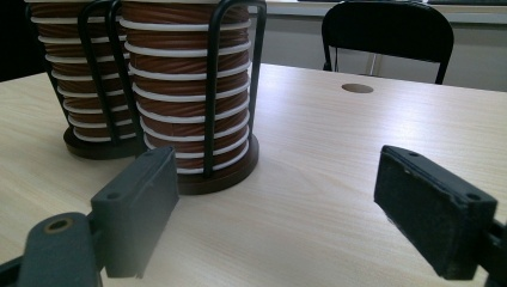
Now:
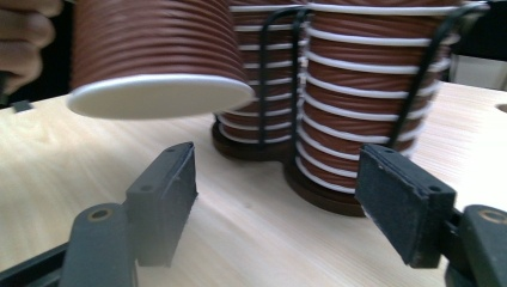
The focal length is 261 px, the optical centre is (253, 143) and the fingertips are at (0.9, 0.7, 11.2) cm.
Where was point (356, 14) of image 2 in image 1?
[149, 3]
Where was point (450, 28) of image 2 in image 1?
[222, 13]
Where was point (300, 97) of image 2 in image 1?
[132, 89]
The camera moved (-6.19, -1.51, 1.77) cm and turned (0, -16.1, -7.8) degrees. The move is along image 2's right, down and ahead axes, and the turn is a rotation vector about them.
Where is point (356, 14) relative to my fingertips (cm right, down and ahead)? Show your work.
Match in image 1: (149, 3)
Lens distortion: small
Corrected for the turn = (149, 3) rotated by (0, 16.1, 7.8) degrees = (245, 4)
Disparity in x = 245 - 356 = -111 px
Pixels from centre = 245 - 253 = -8 px
Depth = (focal length * move right - pixels from centre * move ahead) / disparity = (261 * (-6.19) - (-8) * 1.77) / (-111) = (-1615.59 - (-14.16)) / (-111) = -1601.43 / (-111) = 14.4 cm
Right of the camera = (x - centre x) * depth / focal length = (356 - 253) * 14.4 / 261 = 5.7 cm
Down from the camera = (y - centre y) * depth / focal length = (14 - 143) * 14.4 / 261 = -7.1 cm
From the fingertips = (right, down, depth) - fingertips = (5.7, -7.1, 14.4) - (0.9, 0.7, 11.2) = (4.8, -7.8, 3.2) cm
Would the fingertips close on that exact spot? no
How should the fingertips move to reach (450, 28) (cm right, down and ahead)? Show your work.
Match in image 1: (222, 13)
Lens distortion: small
Corrected for the turn = (222, 13) rotated by (0, 16.1, 7.8) degrees = (314, 13)
Disparity in x = 314 - 450 = -136 px
Pixels from centre = 314 - 253 = 61 px
Depth = (focal length * move right - pixels from centre * move ahead) / disparity = (261 * (-6.19) - 61 * 1.77) / (-136) = (-1615.59 - 107.97) / (-136) = -1723.56 / (-136) = 12.7 cm
Right of the camera ≈ 9.7 cm
Down from the camera ≈ -5.7 cm
From the fingertips = (right, down, depth) - fingertips = (9.7, -5.7, 12.7) - (0.9, 0.7, 11.2) = (8.8, -6.4, 1.5) cm
Would the fingertips close on that exact spot? no
